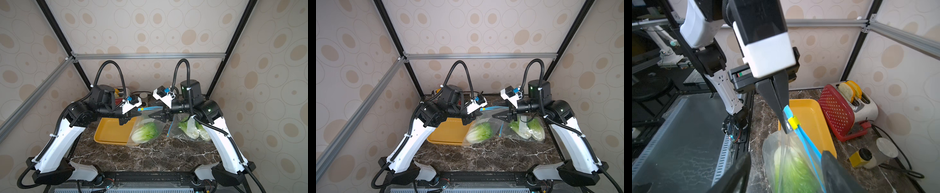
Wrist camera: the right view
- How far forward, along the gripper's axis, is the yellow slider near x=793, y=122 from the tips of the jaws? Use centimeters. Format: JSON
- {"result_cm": 4.3}
